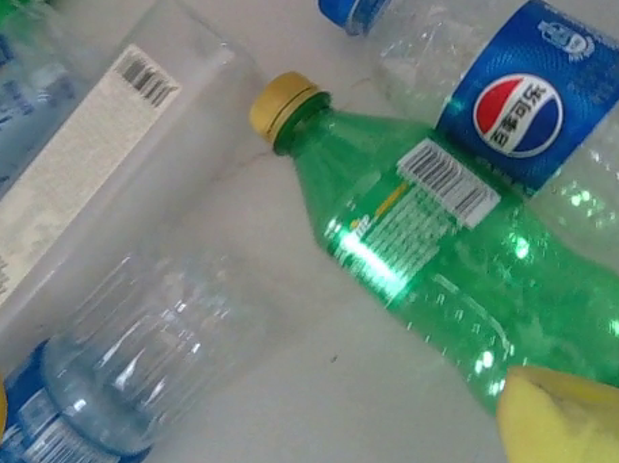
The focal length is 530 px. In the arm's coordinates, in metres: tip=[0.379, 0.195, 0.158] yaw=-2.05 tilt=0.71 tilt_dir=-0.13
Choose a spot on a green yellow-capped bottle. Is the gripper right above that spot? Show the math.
Green yellow-capped bottle: at (450, 261)
Going straight down, the gripper lands at: (341, 342)
Offset right in the picture ≈ 0.040 m
Offset up in the picture ≈ 0.029 m
Picture right, in the arm's axes = (cos(yaw), sin(yaw)) = (cos(-2.05), sin(-2.05)) = (-0.461, -0.887)
Picture up, in the arm's axes = (-sin(yaw), cos(yaw)) = (0.887, -0.461)
Move = offset right · picture right + offset up · picture up = 0.040 · (-0.461, -0.887) + 0.029 · (0.887, -0.461) = (0.007, -0.049) m
New position = tip + move = (0.379, 0.195) + (0.007, -0.049) = (0.386, 0.146) m
Distance to move = √(0.007² + (-0.049)²) = 0.049 m
Lined up (within 0.02 m)? 0.049 ≥ 0.02, so no
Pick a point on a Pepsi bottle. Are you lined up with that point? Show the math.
Pepsi bottle: at (531, 106)
Going straight down, the gripper lands at: (341, 342)
Offset right in the picture ≈ 0.067 m
Offset up in the picture ≈ 0.078 m
Picture right, in the arm's axes = (cos(yaw), sin(yaw)) = (cos(-2.05), sin(-2.05)) = (-0.461, -0.887)
Picture up, in the arm's axes = (-sin(yaw), cos(yaw)) = (0.887, -0.461)
Move = offset right · picture right + offset up · picture up = 0.067 · (-0.461, -0.887) + 0.078 · (0.887, -0.461) = (0.038, -0.095) m
New position = tip + move = (0.379, 0.195) + (0.038, -0.095) = (0.417, 0.100) m
Distance to move = √(0.038² + (-0.095)²) = 0.102 m
Lined up (within 0.02 m)? 0.102 ≥ 0.02, so no
